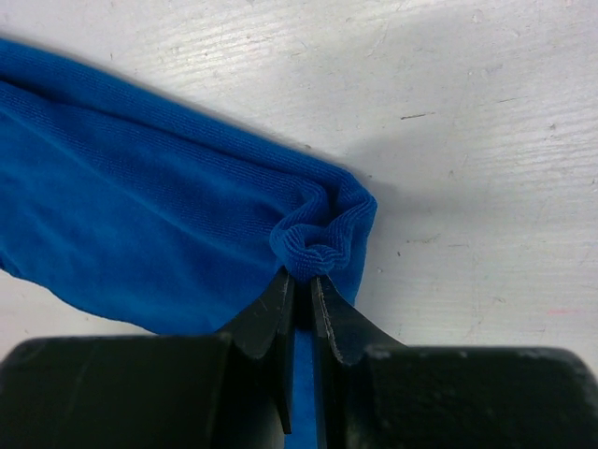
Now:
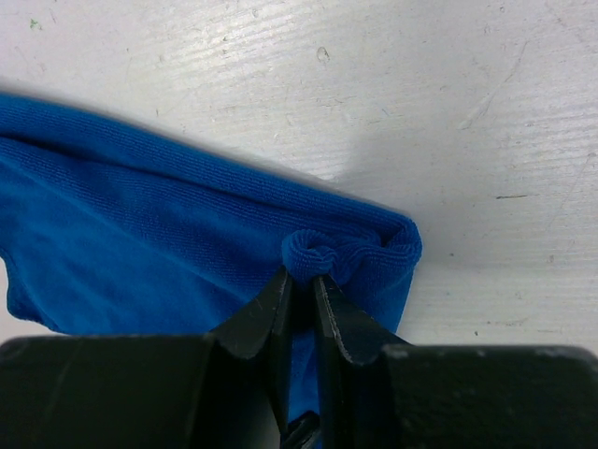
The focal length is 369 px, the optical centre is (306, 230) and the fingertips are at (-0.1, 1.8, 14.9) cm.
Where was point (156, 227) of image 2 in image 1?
[123, 166]
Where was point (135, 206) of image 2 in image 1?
[104, 146]
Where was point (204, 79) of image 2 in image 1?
[151, 22]
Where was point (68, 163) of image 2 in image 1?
[43, 102]
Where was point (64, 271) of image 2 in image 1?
[30, 214]
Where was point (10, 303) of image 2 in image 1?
out of view
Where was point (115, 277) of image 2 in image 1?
[81, 220]
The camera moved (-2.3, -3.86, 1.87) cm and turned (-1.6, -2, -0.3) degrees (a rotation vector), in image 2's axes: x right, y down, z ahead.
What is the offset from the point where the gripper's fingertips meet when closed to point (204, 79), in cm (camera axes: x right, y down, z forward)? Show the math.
Same point in image 1: (151, 22)
Lens distortion: small
With the camera's turn undone = (151, 22) rotated by (1.6, 2, 0.3) degrees = (165, 10)
Parallax in y = 10 − 79 = -69 px
Pixels from centre = 10 − 230 = -220 px
Depth = (focal length × move down − pixels from centre × move ahead) ÷ parallax = (369 × (-3.86) − (-220) × 1.87) ÷ (-69) = (-1424.34 − (-411.4)) ÷ (-69) = -1012.94 ÷ (-69) = 14.7 cm
Right of the camera = (x − centre x) × depth ÷ focal length = (204 − 306) × 14.7 ÷ 369 = -4.1 cm
Down from the camera = (y − centre y) × depth ÷ focal length = (79 − 230) × 14.7 ÷ 369 = -6.0 cm
Offset = (right, down, depth) − fingertips = (-4.1, -6.0, 14.7) − (-0.1, 1.8, 14.9) = (-4.0, -7.8, -0.2) cm
Between the fingers? no
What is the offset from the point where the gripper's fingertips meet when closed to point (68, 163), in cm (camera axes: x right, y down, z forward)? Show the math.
Same point in image 1: (43, 102)
Lens distortion: small
With the camera's turn undone = (43, 102) rotated by (1.6, 2, 0.3) degrees = (60, 92)
Parallax in y = 92 − 163 = -71 px
Pixels from centre = 92 − 230 = -138 px
Depth = (focal length × move down − pixels from centre × move ahead) ÷ parallax = (369 × (-3.86) − (-138) × 1.87) ÷ (-71) = (-1424.34 − (-258.06)) ÷ (-71) = -1166.28 ÷ (-71) = 16.4 cm
Right of the camera ≈ -10.8 cm
Down from the camera ≈ -3.0 cm
Offset = (right, down, depth) − fingertips = (-10.8, -3.0, 16.4) − (-0.1, 1.8, 14.9) = (-10.7, -4.8, 1.5) cm
Between the fingers? no
